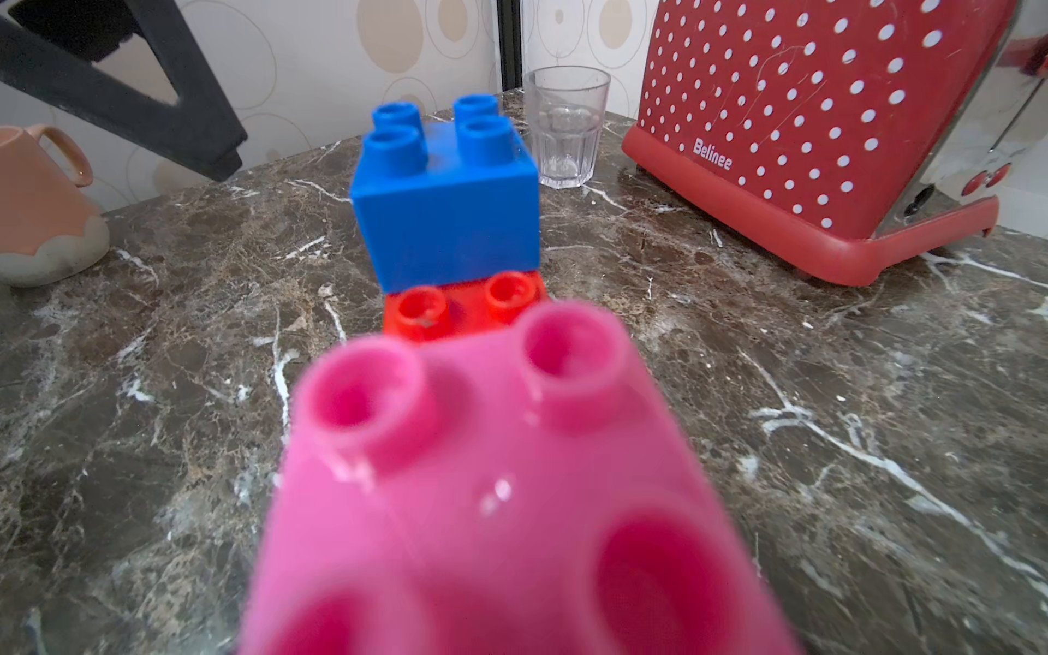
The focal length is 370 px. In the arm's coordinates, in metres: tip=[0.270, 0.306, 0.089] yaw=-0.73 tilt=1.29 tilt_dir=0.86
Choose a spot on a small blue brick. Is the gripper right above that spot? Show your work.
Small blue brick: at (448, 209)
Going straight down, the gripper lands at: (531, 614)
Error right in the picture ≈ -0.011 m
Error up in the picture ≈ 0.023 m
Picture right, in the arm's axes = (cos(yaw), sin(yaw)) = (cos(-0.73), sin(-0.73)) = (0.745, -0.667)
Picture up, in the arm's axes = (-sin(yaw), cos(yaw)) = (0.667, 0.745)
Move = error right × picture right + error up × picture up = -0.011 × (0.745, -0.667) + 0.023 × (0.667, 0.745) = (0.007, 0.024) m
Target = tip + move = (0.270, 0.306) + (0.007, 0.024) = (0.277, 0.330) m
Distance to move = √(0.007² + 0.024²) = 0.025 m
Lined up (within 0.02 m)? 0.025 ≥ 0.02, so no
